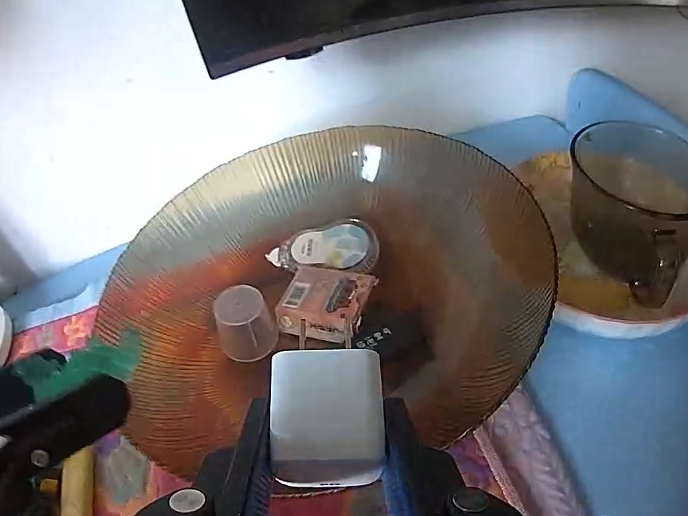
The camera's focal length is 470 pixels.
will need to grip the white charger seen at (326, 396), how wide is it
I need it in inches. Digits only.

1.0

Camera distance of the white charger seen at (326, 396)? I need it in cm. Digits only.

10.2

